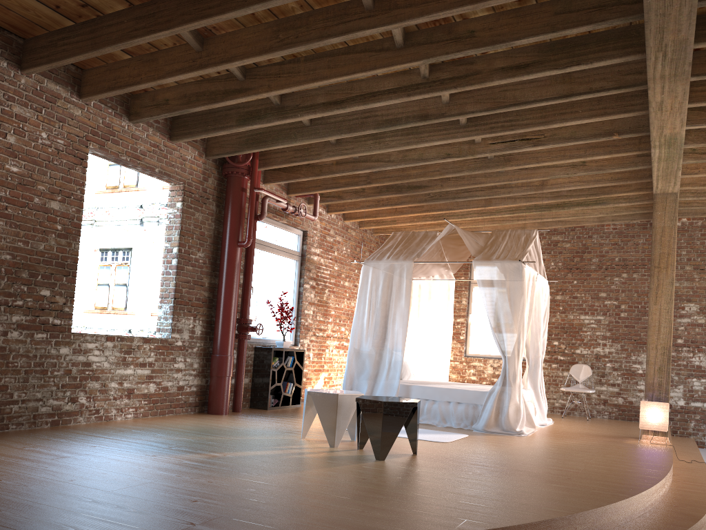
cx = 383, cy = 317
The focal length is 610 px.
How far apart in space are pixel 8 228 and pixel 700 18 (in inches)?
230

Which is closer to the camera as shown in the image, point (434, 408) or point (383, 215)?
point (434, 408)

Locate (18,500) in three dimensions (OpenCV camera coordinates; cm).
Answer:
(-190, 96, 318)

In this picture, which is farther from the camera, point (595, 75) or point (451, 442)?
point (451, 442)

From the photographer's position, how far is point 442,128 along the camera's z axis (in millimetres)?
6729

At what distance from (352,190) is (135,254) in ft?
49.7

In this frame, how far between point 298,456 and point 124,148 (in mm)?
3728

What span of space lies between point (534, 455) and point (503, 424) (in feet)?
4.73

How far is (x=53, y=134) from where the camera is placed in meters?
5.54

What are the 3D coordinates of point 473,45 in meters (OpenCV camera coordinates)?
(0.70, -2.13, 4.77)

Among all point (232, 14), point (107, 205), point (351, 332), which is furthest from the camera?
point (107, 205)

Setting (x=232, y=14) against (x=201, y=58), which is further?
(x=201, y=58)

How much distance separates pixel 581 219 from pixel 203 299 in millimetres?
6644

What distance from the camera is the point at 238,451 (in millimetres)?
5002

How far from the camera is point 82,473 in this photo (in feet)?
12.7

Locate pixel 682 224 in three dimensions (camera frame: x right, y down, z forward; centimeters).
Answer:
(489, -152, 997)

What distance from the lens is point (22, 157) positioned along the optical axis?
5280 millimetres

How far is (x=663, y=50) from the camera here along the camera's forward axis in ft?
13.9

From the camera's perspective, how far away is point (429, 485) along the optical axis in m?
4.19

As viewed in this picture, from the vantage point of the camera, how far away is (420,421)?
7737mm

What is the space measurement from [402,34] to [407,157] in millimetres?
2681

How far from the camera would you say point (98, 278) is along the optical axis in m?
22.5

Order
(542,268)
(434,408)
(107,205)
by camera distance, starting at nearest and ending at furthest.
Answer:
(434,408) < (542,268) < (107,205)
